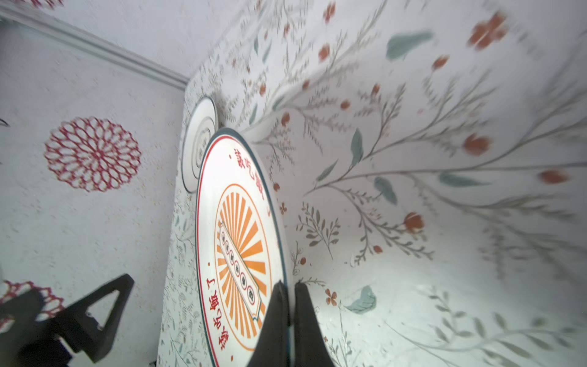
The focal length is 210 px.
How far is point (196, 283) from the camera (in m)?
0.38
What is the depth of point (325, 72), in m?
0.20
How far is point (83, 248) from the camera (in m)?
0.47
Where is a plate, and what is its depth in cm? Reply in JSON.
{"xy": [202, 124], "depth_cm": 43.1}
